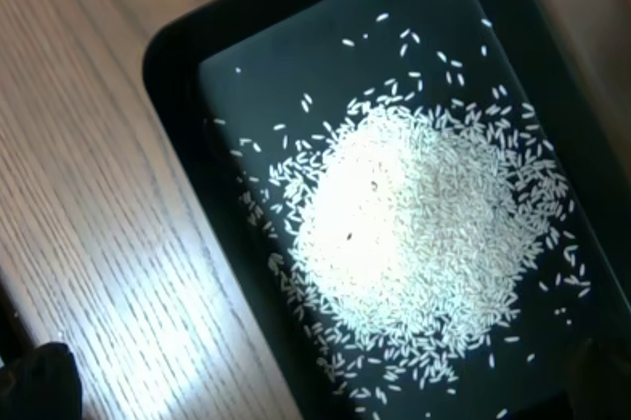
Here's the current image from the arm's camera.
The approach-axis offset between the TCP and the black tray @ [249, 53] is 22 cm.
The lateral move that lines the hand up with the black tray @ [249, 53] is 4 cm left.
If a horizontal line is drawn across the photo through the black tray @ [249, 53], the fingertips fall below it.
